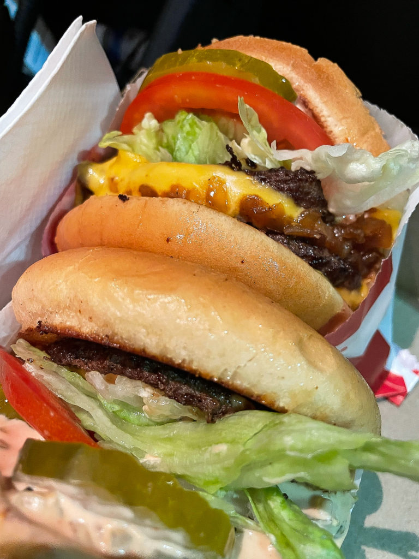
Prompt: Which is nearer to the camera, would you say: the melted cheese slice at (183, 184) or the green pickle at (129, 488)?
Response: The green pickle

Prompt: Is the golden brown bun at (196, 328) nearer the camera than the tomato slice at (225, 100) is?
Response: Yes

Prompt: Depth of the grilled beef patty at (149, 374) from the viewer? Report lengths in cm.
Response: 14.5 cm

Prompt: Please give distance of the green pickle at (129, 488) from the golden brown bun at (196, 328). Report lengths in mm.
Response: 40 mm

